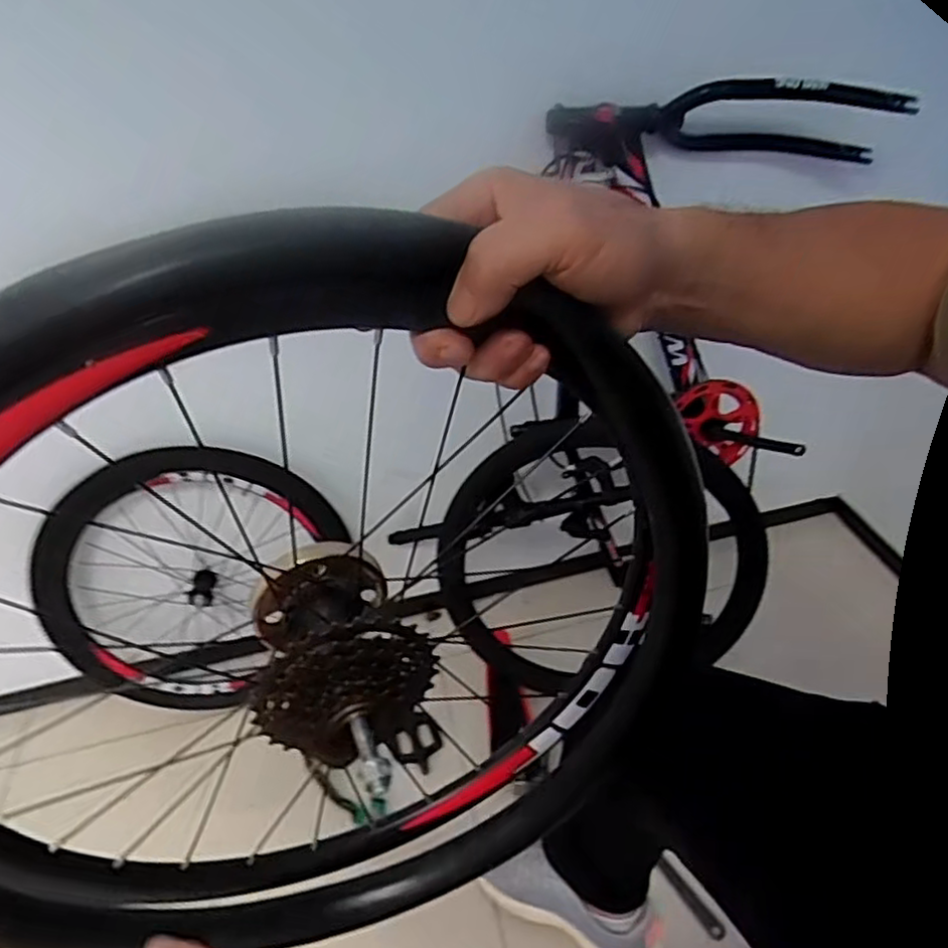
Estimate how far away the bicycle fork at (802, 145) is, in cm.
87.5
